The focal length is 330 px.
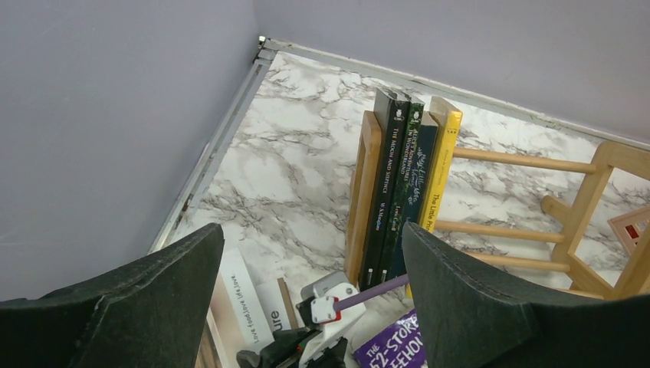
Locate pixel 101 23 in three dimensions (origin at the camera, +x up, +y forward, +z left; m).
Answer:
(0.170, 0.338, 0.234)

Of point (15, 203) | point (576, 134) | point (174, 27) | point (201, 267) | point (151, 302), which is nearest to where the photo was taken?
point (151, 302)

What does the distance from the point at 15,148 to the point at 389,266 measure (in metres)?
0.375

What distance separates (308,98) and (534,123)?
17.96 inches

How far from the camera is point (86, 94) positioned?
34.5cm

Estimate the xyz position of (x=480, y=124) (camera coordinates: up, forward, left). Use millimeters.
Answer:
(124, 649, -299)

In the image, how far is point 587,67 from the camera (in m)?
0.566

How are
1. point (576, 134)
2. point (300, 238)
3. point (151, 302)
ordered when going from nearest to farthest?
point (151, 302)
point (300, 238)
point (576, 134)

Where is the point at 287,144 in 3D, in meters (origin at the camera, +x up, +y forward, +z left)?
(0.079, 0.606, 0.073)

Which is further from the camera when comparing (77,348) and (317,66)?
(317,66)

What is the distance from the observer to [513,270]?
530mm

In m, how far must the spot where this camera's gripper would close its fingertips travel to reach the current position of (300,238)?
0.395

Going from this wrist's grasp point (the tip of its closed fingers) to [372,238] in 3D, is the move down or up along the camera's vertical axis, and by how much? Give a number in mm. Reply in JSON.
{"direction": "down", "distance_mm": 35}

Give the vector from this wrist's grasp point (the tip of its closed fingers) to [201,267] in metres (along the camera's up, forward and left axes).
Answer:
(-0.010, -0.028, 0.039)

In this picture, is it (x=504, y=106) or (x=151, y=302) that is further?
(x=504, y=106)

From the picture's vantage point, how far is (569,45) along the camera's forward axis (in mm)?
541

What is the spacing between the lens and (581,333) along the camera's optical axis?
49 millimetres

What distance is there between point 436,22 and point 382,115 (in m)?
0.346

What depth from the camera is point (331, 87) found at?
66.5 cm

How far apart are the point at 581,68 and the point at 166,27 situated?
66.9cm

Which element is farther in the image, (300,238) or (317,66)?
(317,66)

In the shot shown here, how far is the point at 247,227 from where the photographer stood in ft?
1.768

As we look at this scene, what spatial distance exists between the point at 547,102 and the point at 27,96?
0.796 m

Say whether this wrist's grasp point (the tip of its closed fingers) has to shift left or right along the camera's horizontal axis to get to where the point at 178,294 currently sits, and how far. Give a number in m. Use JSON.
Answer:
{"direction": "left", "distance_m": 0.039}

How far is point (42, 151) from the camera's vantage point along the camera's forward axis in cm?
31.7

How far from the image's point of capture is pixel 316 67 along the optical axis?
2.244ft

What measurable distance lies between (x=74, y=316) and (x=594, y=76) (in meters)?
0.760
